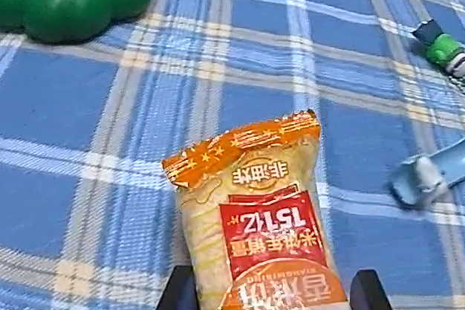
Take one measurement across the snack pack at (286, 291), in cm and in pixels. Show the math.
True span ≈ 3.5 cm
Endpoints: (200, 307), (339, 282)
Apparent span = √((339 − 200)² + (307 − 282)²) = 141 px
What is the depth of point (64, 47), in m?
0.204
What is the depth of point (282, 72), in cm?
23.4
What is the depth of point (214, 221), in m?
0.121
